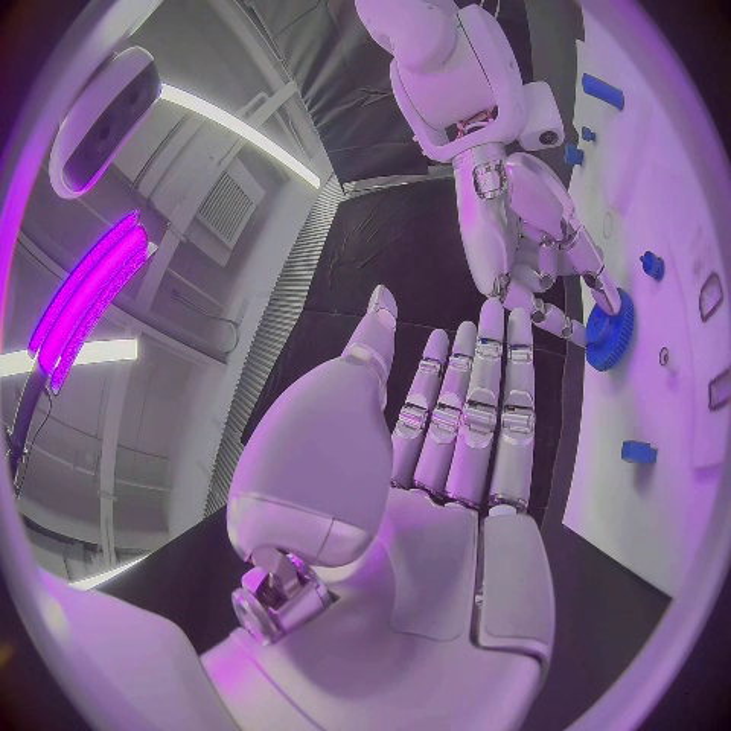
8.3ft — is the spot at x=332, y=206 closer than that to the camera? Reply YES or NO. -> YES.
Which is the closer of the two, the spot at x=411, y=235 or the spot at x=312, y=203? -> For the spot at x=411, y=235 versus the spot at x=312, y=203, closer to the camera is the spot at x=411, y=235.
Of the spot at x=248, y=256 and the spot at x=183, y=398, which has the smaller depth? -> Out of the spot at x=248, y=256 and the spot at x=183, y=398, closest to the camera is the spot at x=183, y=398.
